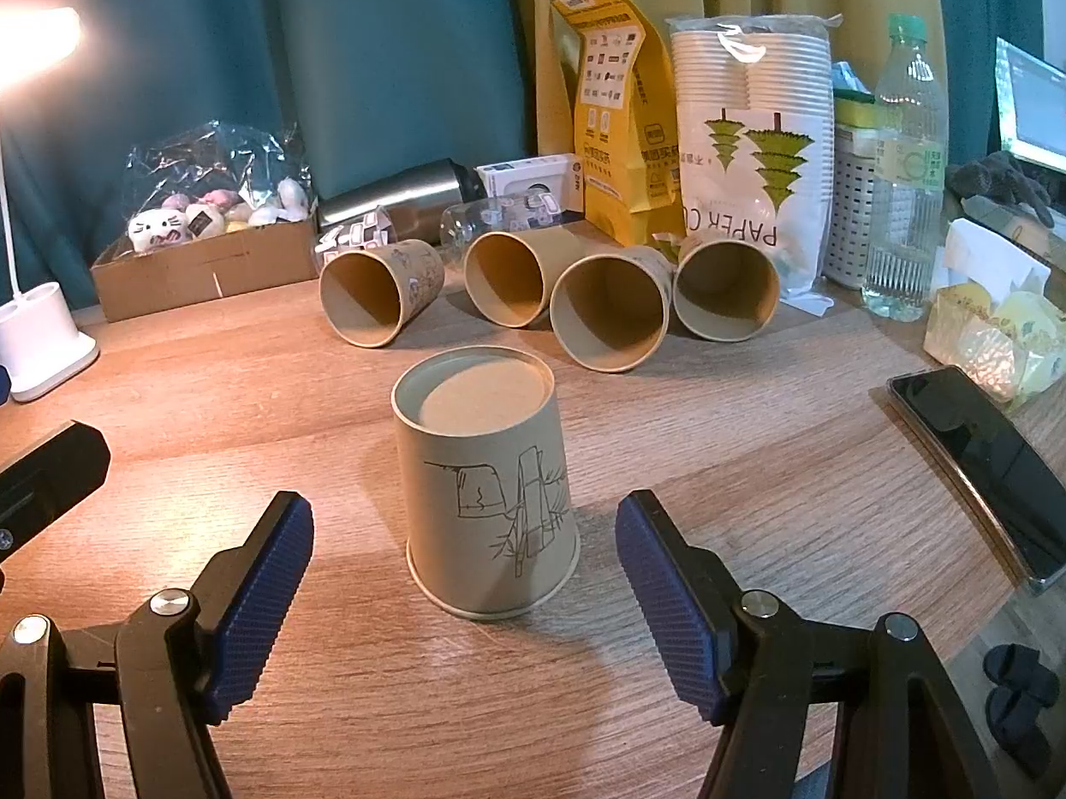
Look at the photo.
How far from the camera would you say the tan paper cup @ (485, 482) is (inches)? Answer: 6.1in
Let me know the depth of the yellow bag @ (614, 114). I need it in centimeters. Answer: 43.7cm
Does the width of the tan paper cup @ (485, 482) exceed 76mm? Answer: No
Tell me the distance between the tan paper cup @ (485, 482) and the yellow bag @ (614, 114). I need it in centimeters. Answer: 40.6cm
